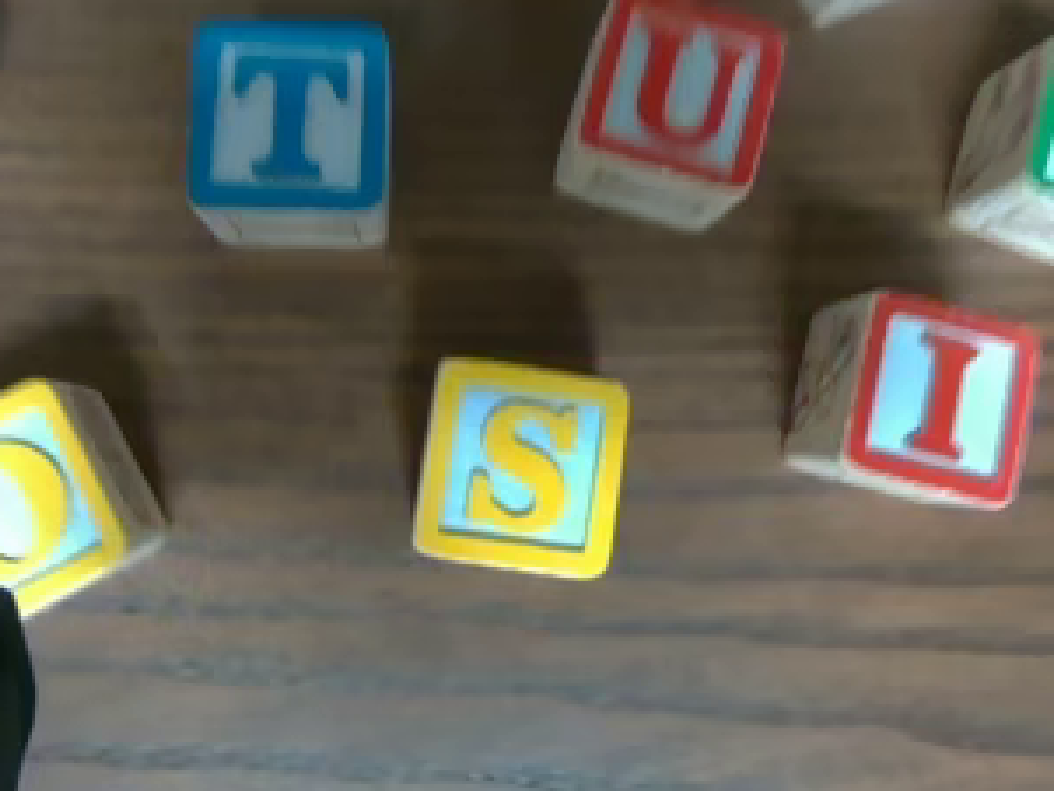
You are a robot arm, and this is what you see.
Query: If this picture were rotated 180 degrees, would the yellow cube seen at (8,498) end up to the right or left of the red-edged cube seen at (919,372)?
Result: Right
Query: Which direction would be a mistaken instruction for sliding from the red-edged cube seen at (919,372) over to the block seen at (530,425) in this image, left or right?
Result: Right
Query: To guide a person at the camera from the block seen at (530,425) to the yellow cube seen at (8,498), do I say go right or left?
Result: Left
